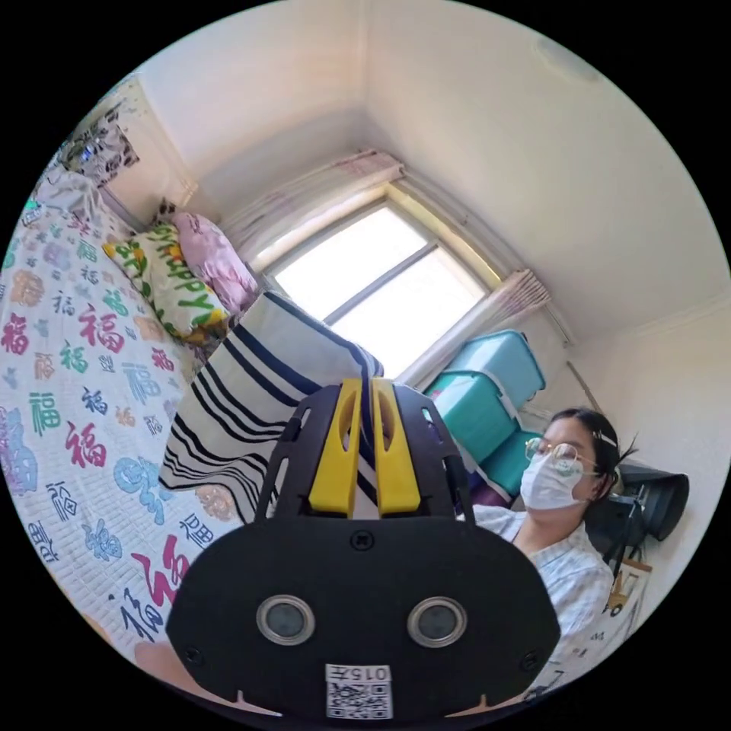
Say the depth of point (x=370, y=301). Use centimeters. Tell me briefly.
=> That's 169 centimetres.
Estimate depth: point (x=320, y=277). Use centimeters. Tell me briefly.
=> It's 167 centimetres away.
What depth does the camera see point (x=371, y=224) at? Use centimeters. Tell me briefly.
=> 182 centimetres from the camera.
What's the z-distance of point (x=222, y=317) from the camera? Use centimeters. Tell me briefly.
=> It's 99 centimetres away.
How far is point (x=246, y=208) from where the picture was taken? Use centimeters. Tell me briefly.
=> Point (x=246, y=208) sits about 133 centimetres away.
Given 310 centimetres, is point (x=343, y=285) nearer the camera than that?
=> yes
